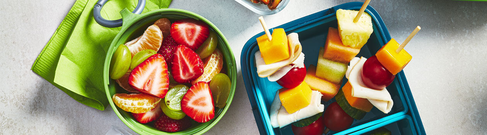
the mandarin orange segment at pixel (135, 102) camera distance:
31 cm
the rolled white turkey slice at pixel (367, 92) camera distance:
29 cm
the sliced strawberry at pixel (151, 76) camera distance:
31 cm
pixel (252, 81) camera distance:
32 cm
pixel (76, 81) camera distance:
35 cm
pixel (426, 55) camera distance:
36 cm
